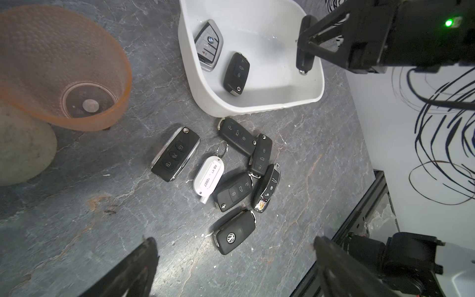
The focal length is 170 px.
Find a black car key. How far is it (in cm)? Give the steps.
Position in the image: (238, 228)
Edge pixels: (217, 245), (254, 216)
Size in the image = √((254 − 217)² + (245 − 216)²) = 47 px
Real size ≈ 6.7 cm
Depth = focal length × real size / size in the image = 170 × 6.7 / 47 = 24.2 cm
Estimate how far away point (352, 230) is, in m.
0.399
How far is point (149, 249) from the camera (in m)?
0.086
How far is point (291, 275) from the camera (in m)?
0.297
